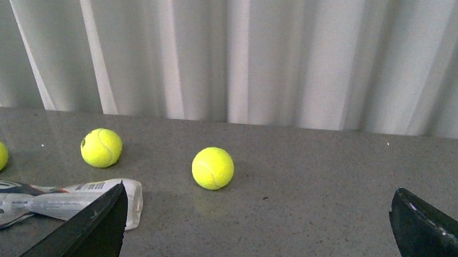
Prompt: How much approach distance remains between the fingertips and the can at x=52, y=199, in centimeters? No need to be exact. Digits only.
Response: 22

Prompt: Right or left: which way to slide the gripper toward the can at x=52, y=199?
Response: left

